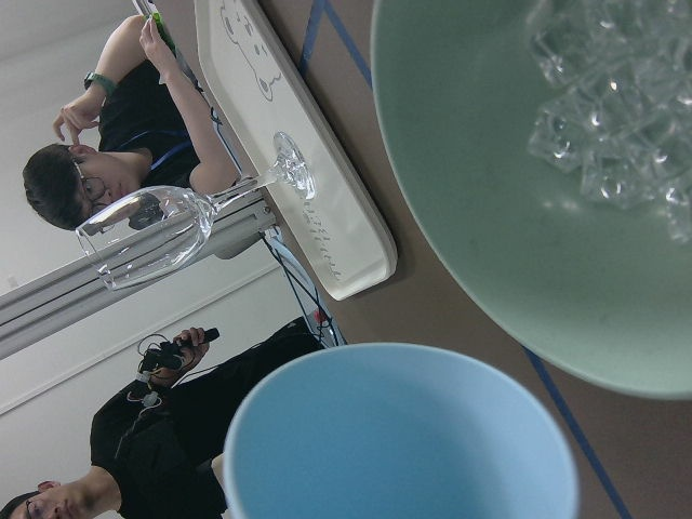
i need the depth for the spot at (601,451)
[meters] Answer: Maybe 0.268 meters.
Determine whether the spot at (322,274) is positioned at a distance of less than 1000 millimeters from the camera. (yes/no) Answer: Yes
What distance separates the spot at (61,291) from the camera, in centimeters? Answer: Close to 57.9 centimeters.
